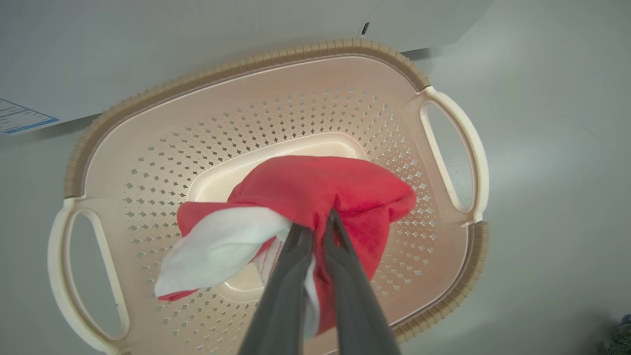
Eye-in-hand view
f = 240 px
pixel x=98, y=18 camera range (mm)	136
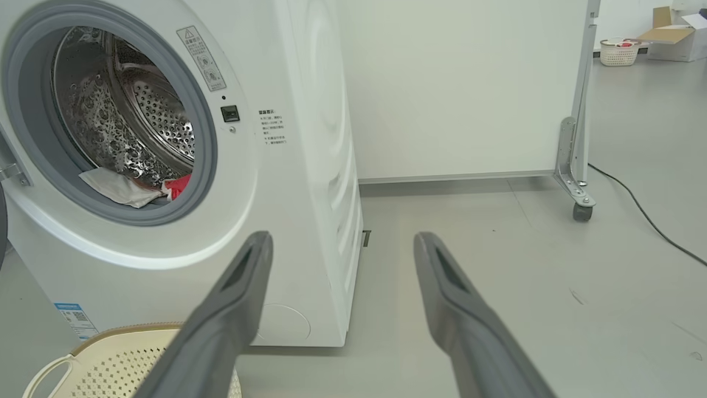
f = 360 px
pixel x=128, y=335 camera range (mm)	550
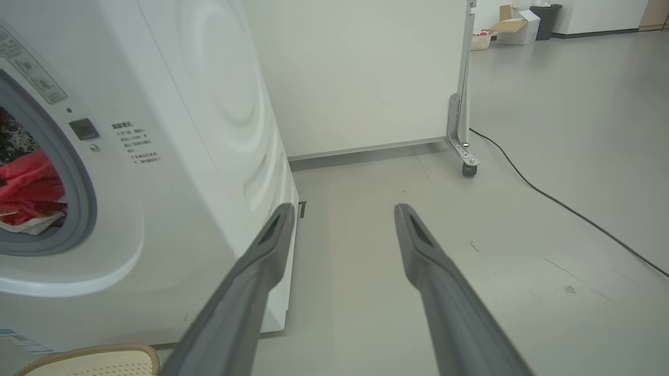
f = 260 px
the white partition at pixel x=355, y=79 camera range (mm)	755
